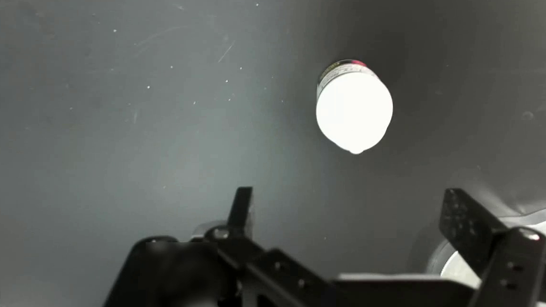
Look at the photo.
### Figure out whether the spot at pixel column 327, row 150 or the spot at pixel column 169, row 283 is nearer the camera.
That would be the spot at pixel column 169, row 283.

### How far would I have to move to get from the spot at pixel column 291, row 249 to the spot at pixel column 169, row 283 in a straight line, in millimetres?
~311 mm

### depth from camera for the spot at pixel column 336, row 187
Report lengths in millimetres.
Roughly 366 mm.

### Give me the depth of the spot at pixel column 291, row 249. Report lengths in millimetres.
Depth: 394 mm.

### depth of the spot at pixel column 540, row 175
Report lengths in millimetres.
I'd estimate 348 mm.

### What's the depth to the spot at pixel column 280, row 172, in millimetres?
Its depth is about 364 mm.

